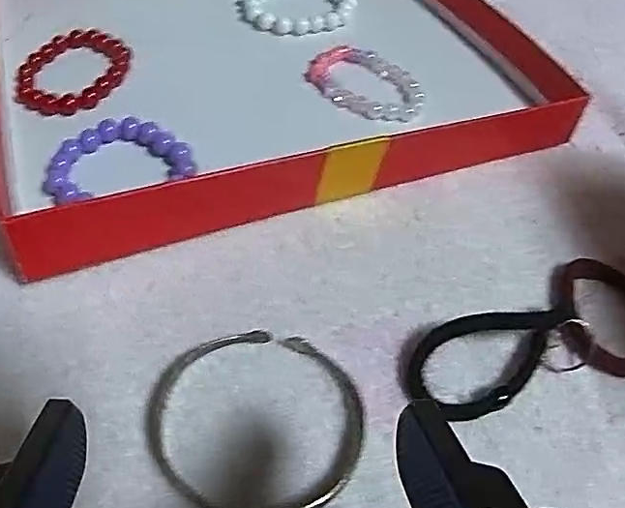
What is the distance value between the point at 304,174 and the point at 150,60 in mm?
121

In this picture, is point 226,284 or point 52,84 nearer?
point 226,284

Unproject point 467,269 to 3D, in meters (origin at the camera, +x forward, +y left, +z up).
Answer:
(0.221, -0.059, -0.006)

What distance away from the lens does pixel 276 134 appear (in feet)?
0.819

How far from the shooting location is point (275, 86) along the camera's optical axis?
0.271 m

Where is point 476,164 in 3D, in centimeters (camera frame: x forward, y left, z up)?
(25.9, -7.4, 4.0)

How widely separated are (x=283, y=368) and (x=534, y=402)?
0.086m

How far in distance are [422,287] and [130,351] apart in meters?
0.104

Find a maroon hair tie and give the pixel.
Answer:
(610,320)

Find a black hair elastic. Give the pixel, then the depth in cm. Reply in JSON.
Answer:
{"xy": [470, 369], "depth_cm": 19.4}

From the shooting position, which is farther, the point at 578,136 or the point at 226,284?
the point at 578,136

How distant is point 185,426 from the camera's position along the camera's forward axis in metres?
0.170

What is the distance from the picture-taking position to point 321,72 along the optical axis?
10.89 inches

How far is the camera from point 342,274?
21.2cm

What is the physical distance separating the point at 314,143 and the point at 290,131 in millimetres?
12

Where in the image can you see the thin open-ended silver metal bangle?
(254, 432)

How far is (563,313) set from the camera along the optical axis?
20.8cm

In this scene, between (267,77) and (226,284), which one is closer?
(226,284)

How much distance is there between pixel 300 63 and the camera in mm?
287

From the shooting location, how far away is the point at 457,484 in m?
0.090
